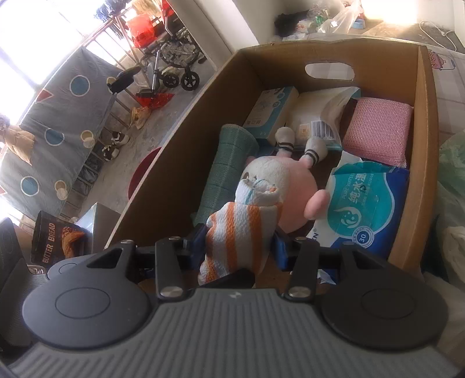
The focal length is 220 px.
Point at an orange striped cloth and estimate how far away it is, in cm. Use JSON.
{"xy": [239, 235], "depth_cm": 11.0}
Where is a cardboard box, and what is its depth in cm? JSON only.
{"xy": [270, 110], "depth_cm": 32.8}
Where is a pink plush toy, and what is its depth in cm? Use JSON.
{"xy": [304, 202], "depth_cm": 20.0}
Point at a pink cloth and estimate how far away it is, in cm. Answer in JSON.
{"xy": [377, 134], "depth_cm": 21.7}
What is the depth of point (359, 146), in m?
0.227
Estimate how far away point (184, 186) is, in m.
0.301
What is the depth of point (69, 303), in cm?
3.9
